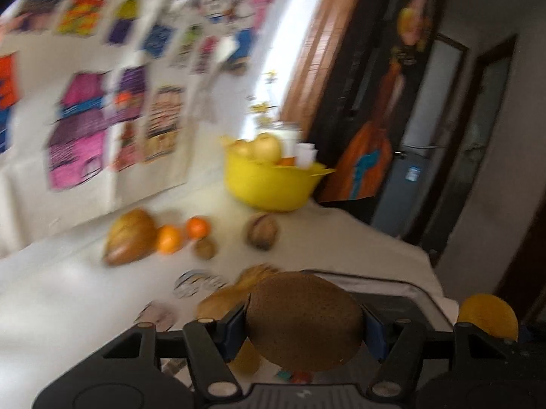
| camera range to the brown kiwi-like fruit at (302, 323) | 0.119 m |
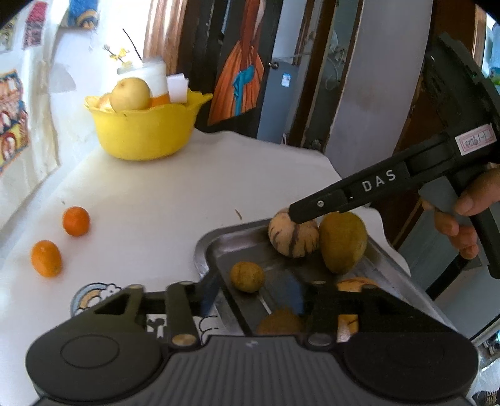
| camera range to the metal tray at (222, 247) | 0.221 m |
